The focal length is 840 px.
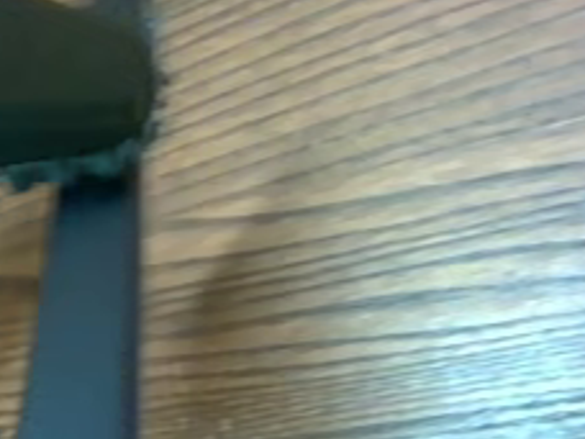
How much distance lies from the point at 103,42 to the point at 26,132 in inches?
0.53

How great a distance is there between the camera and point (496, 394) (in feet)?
0.727

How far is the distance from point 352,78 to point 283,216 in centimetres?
4.8

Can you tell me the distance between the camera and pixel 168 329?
24.7 cm

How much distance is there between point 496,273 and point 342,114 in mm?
67

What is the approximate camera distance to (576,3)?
0.261 m

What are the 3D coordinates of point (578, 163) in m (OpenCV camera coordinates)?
(0.073, -0.014, 0.242)

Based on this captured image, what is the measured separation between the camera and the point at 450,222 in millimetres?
243

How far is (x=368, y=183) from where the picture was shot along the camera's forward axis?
0.253 metres

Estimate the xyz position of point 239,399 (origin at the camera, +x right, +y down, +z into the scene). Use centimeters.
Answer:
(-1.5, 5.1, 23.4)

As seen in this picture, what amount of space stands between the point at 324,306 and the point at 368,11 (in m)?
0.096

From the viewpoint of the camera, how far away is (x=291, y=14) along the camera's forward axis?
28.3 cm

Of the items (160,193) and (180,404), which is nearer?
(180,404)

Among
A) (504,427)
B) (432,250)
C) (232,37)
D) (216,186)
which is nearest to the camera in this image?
(504,427)

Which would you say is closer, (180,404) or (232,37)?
(180,404)

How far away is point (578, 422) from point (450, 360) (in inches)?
1.29

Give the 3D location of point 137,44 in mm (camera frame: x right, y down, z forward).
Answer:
(-14, -16, 76)

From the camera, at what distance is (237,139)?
0.880 feet

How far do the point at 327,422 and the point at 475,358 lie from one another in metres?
0.041

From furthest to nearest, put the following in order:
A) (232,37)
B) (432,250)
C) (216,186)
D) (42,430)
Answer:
(232,37), (216,186), (432,250), (42,430)

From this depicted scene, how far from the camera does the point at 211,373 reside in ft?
0.784

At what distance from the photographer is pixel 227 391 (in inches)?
9.28

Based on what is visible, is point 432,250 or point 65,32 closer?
point 65,32
